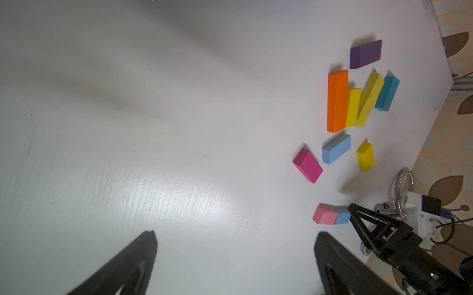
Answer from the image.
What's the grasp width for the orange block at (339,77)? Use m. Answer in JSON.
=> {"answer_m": 0.030}
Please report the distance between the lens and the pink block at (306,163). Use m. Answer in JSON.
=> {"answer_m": 0.264}
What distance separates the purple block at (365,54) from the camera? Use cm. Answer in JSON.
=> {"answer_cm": 26.1}
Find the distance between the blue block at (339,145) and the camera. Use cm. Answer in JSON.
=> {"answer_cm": 29.3}
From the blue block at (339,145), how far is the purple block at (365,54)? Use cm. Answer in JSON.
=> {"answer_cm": 14.1}
